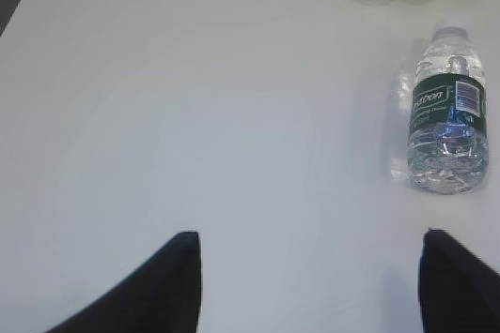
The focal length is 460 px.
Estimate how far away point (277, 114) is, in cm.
43.0
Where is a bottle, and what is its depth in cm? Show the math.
Position in the image: (447, 148)
Edges: (413, 106), (484, 106)
Apparent size = 484 − 413 = 71 px
True size ≈ 5.5 cm
Distance = focal length × true size / apparent size = 460 × 5.5 / 71 = 35.6 cm
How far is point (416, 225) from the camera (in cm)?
36.1
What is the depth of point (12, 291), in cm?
33.7
